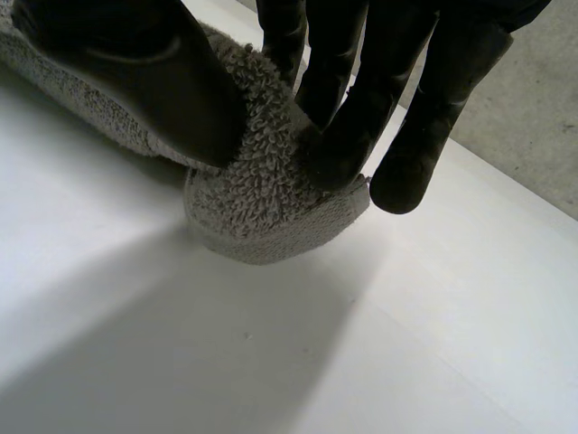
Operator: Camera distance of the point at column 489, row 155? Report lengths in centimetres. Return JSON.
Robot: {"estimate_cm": 60.9}
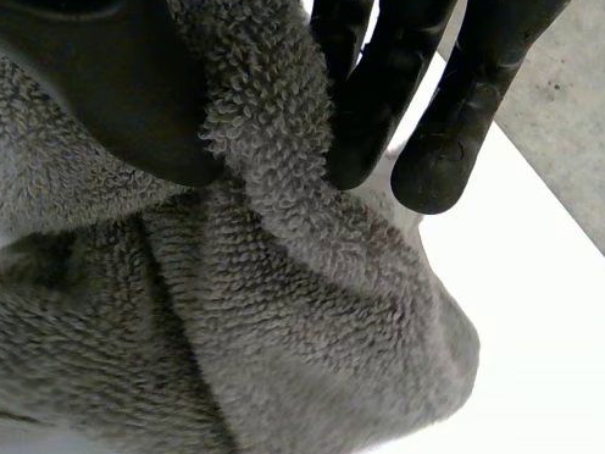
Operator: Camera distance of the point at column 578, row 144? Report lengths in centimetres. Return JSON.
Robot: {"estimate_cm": 57.8}
